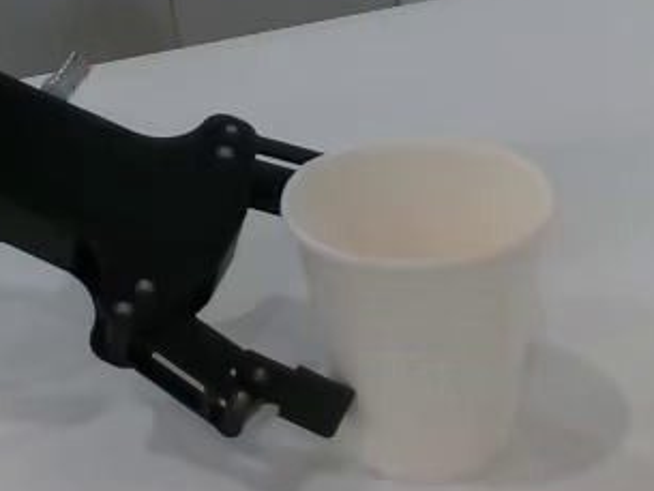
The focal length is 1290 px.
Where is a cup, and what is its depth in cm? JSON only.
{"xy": [425, 303], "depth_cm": 34.4}
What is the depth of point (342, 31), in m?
0.700
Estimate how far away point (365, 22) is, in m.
0.705
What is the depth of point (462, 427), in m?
0.379
